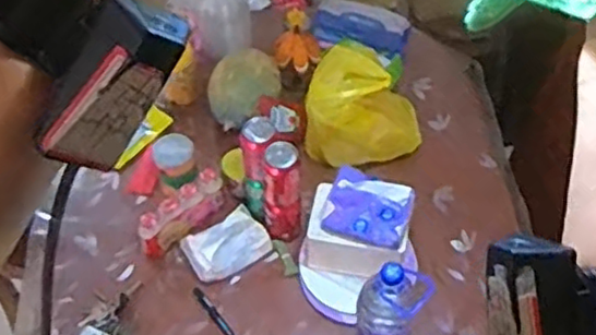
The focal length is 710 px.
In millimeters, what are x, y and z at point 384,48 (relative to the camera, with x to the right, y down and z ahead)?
(200, -274, 1619)

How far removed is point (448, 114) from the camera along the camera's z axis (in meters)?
1.53

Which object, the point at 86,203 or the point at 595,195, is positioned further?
the point at 86,203

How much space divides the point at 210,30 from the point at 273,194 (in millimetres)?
472

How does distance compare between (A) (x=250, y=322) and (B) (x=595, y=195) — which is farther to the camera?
(A) (x=250, y=322)

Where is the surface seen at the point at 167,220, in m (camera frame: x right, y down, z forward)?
(-0.221, 0.091, 1.268)

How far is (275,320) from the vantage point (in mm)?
1246

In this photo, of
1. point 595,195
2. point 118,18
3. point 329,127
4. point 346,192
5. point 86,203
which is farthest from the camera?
point 86,203

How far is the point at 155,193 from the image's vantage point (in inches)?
53.66

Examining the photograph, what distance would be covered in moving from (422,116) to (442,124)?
54 millimetres

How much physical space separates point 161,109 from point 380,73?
1.564 ft

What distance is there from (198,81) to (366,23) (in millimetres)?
416

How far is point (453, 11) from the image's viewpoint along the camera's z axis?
2075 mm

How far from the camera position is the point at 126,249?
130.6 cm

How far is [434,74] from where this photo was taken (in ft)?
5.24

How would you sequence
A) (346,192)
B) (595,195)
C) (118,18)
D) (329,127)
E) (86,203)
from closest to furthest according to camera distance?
(118,18), (595,195), (346,192), (329,127), (86,203)

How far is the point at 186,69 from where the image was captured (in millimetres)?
1483

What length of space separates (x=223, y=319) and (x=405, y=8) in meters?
1.22

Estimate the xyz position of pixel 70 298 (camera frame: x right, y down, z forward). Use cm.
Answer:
(-37.8, 21.8, 126.4)

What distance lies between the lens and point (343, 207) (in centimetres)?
116.1

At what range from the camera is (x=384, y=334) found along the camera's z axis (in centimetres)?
103.6

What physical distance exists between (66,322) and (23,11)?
1.03 metres

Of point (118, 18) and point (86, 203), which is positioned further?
point (86, 203)
